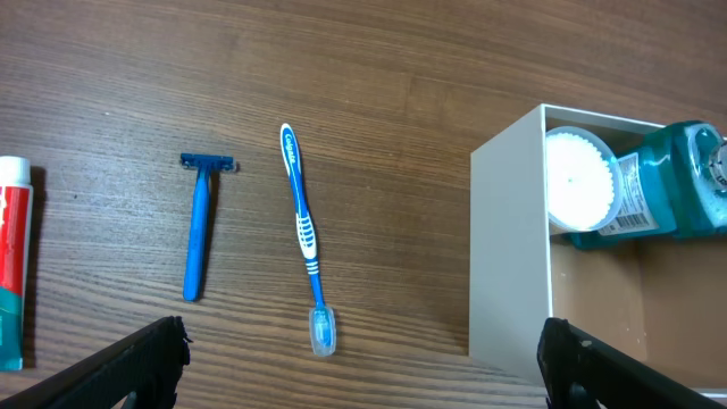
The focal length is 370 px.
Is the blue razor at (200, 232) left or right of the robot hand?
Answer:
Left
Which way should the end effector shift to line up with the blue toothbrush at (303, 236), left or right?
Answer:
Left
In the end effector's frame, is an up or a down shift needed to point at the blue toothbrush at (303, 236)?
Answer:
Down
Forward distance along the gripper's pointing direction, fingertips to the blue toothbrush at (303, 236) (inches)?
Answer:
7.0 inches
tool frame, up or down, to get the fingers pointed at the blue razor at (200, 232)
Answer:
Down
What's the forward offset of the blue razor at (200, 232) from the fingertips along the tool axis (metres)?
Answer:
0.166 metres
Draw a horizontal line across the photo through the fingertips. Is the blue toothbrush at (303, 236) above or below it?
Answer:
Above
